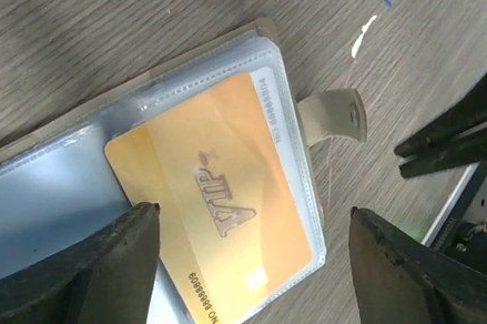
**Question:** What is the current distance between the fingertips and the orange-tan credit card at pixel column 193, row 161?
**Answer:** 2.6 cm

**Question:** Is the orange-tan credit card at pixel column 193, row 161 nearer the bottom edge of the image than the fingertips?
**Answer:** no

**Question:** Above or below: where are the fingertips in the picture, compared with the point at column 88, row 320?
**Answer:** above

